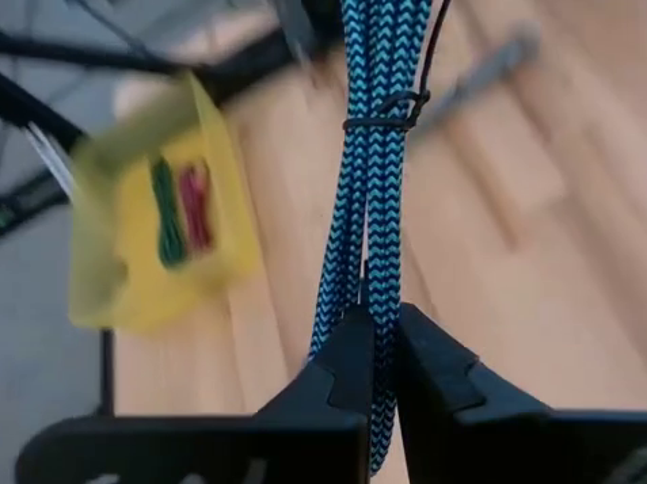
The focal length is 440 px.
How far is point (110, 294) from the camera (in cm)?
48.4
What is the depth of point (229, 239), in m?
0.389
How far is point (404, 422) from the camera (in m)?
0.086
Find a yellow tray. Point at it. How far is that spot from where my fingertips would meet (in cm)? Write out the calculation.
Where the fingertips would meet: pixel (383, 322), depth ≈ 10.9 cm
Yellow tray: pixel (174, 137), depth ≈ 57.3 cm
Ahead = object depth − fingertip depth = 57.3 − 10.9 = 46.4 cm
Right of the fingertips ≈ -22.8 cm
Down from the fingertips ≈ -16.2 cm
Distance = √(ahead² + right² + down²) = √(46.4² + (-22.8)² + (-16.2)²) = 54.2 cm
